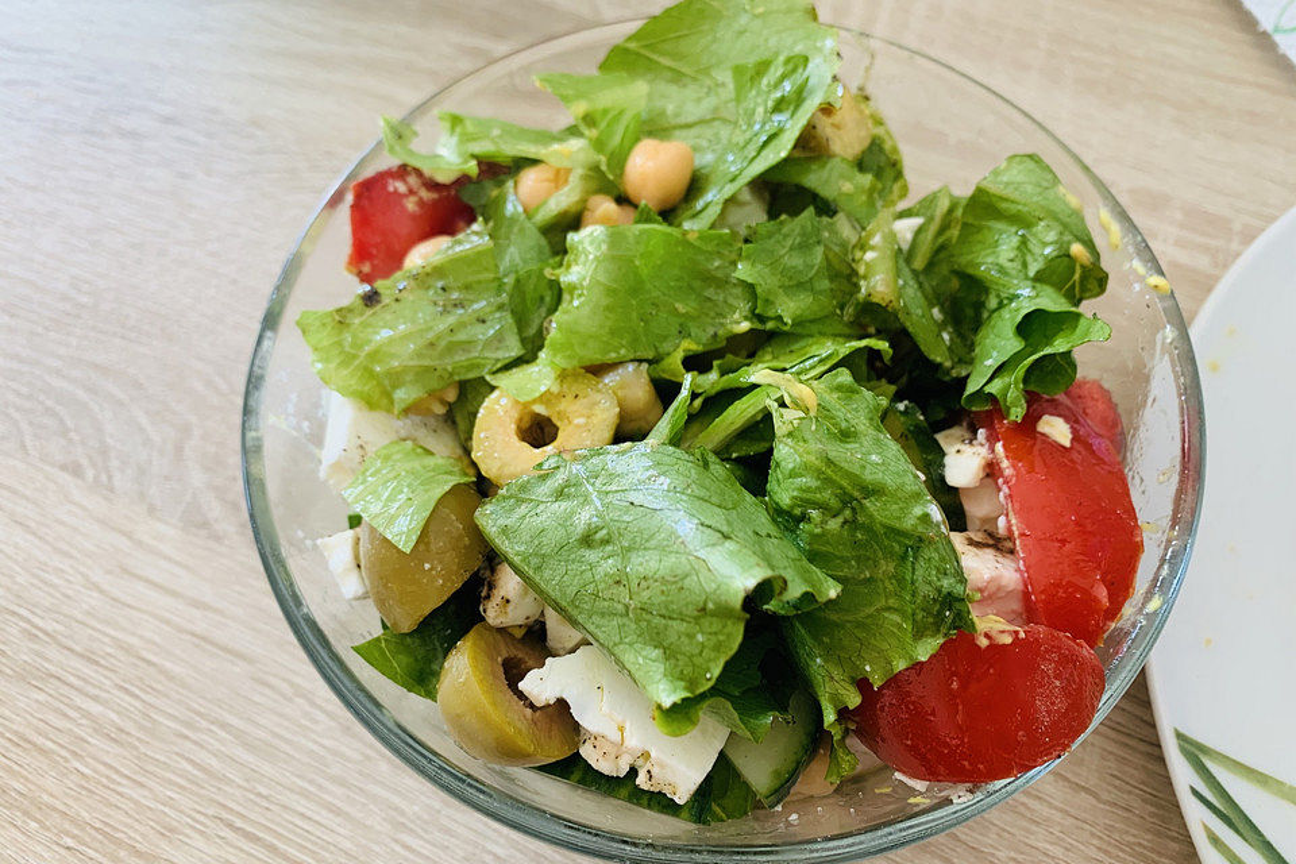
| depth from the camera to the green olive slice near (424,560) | 25.4 cm |
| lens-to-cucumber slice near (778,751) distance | 24.7 cm |
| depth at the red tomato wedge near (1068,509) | 25.3 cm |
